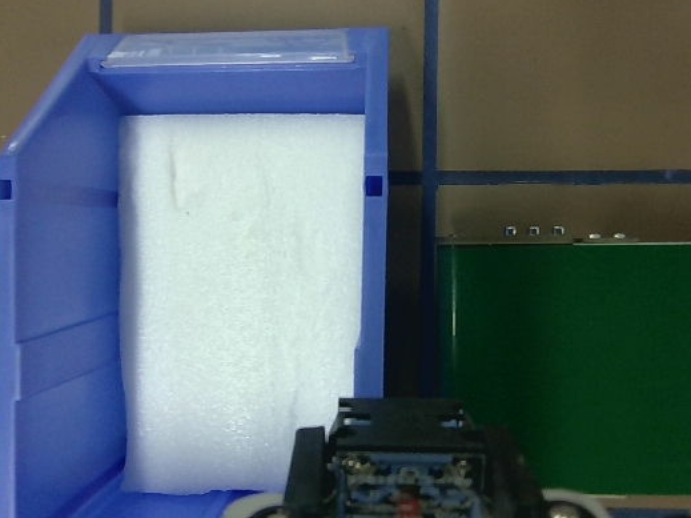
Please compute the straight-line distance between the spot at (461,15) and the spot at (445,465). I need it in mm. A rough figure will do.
370 mm
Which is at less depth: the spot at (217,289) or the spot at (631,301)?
the spot at (631,301)
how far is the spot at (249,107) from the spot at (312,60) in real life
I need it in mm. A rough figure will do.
61 mm
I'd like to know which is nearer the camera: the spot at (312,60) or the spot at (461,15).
the spot at (312,60)
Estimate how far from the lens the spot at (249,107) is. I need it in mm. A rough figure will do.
414 mm
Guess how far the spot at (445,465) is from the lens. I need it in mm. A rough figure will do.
143 mm
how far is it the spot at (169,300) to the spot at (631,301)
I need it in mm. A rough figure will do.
295 mm
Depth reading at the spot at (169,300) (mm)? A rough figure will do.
424 mm
